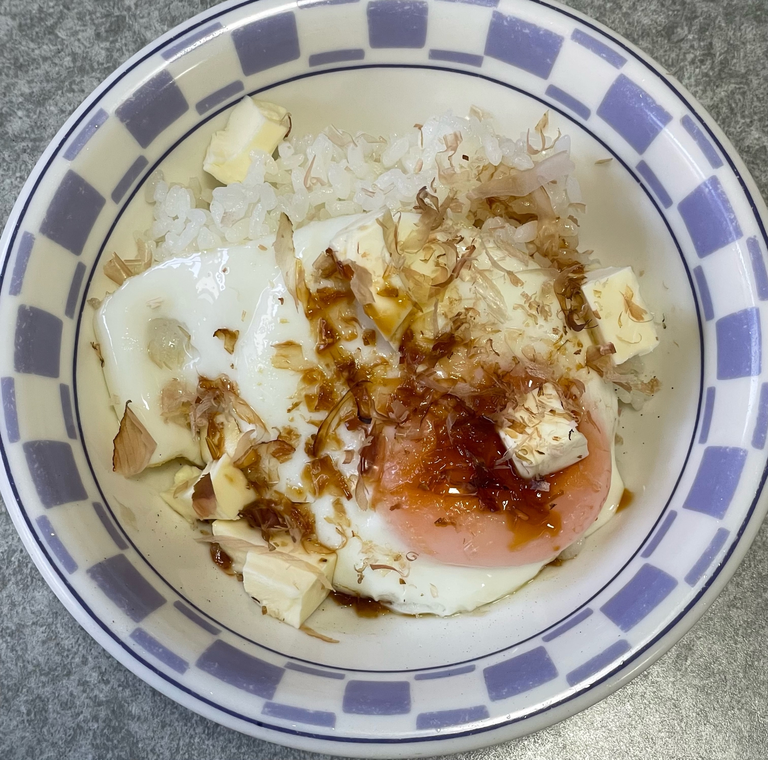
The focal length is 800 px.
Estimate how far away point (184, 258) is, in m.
0.18
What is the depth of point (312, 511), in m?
0.18
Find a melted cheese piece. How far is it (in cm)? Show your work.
Location: (619, 312)
Edge pixels: (600, 269), (639, 355)
Span in pixels = sqrt((639 - 600)^2 + (355 - 269)^2) = 94 px
True span ≈ 2.1 cm
Depth = focal length * true span / span in pixels = 800 * 2.1 / 94 = 17.9 cm
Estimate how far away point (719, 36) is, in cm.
20.5
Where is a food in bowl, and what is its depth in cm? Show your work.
Location: (376, 362)
Edge pixels: (107, 297), (614, 420)
Span in pixels = sqrt((614 - 107)^2 + (420 - 297)^2) = 522 px
True span ≈ 11.5 cm
Depth = focal length * true span / span in pixels = 800 * 11.5 / 522 = 17.6 cm
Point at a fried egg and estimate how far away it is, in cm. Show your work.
Location: (275, 389)
Edge pixels: (133, 278), (532, 577)
Span in pixels = sqrt((532 - 133)^2 + (577 - 278)^2) = 499 px
True span ≈ 11.1 cm
Depth = focal length * true span / span in pixels = 800 * 11.1 / 499 = 17.8 cm
